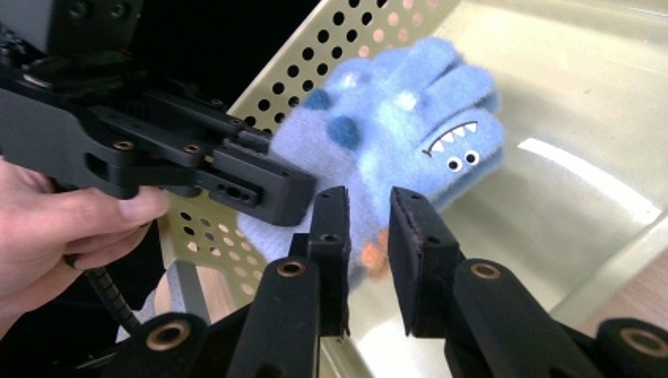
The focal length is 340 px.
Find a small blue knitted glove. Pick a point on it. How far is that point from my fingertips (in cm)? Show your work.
Where the fingertips would meet: pixel (360, 209), depth ≈ 11.2 cm
Small blue knitted glove: pixel (396, 128), depth ≈ 13.6 cm
Ahead = object depth - fingertip depth = 13.6 - 11.2 = 2.4 cm
Right of the fingertips ≈ 1.6 cm
Down from the fingertips ≈ -3.1 cm
Total distance = √(ahead² + right² + down²) = √(2.4² + 1.6² + (-3.1)²) = 4.2 cm
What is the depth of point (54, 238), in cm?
14.1
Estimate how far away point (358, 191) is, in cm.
13.8
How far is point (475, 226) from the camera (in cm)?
18.9
